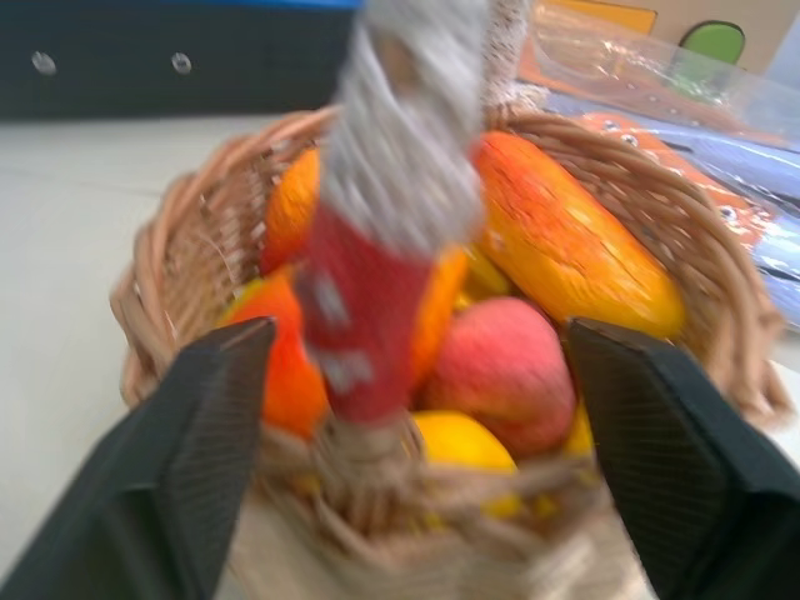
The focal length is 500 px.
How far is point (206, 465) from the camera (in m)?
0.066
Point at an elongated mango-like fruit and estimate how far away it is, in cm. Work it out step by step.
Location: (568, 253)
Endpoints: (524, 292), (605, 208)
Apparent size = √((605 - 524)² + (292 - 208)²) = 117 px
True size ≈ 4.7 cm
Depth = focal length × true size / apparent size = 500 × 4.7 / 117 = 20.1 cm
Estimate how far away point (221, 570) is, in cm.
7.2
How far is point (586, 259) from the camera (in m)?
0.181
